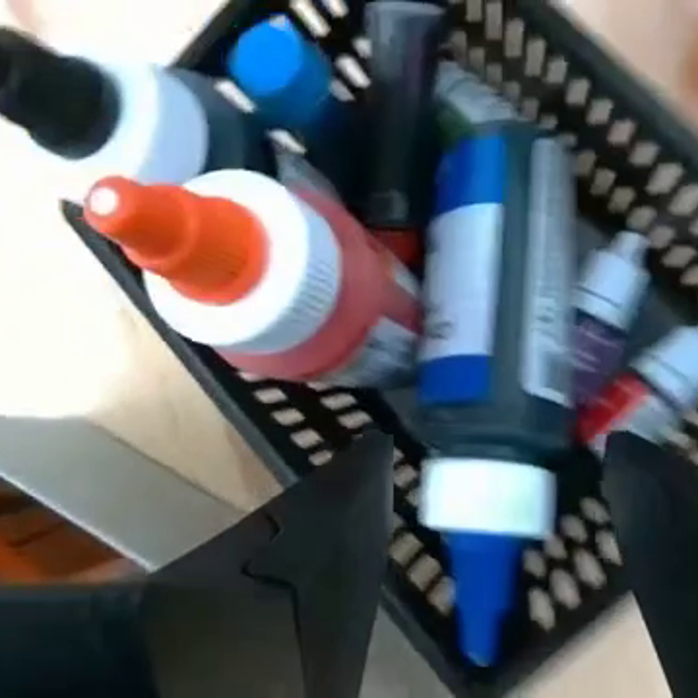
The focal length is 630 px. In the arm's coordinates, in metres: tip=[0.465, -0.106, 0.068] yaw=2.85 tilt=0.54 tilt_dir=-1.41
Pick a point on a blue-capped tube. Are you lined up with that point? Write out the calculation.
Blue-capped tube: at (479, 369)
Spot straight below the gripper: (515, 460)
Error right in the picture ≈ -0.006 m
Error up in the picture ≈ 0.018 m
Picture right, in the arm's axes = (cos(yaw), sin(yaw)) = (cos(2.85), sin(2.85)) = (-0.958, 0.287)
Picture up, in the arm's axes = (-sin(yaw), cos(yaw)) = (-0.287, -0.958)
Move = error right * picture right + error up * picture up = -0.006 * (-0.958, 0.287) + 0.018 * (-0.287, -0.958) = (0.001, -0.019) m
Target = tip + move = (0.465, -0.106) + (0.001, -0.019) = (0.466, -0.125) m
Distance to move = sqrt(0.001^2 + (-0.019)^2) = 0.019 m
Lined up (within 0.02 m)? 0.019 < 0.02, so yes
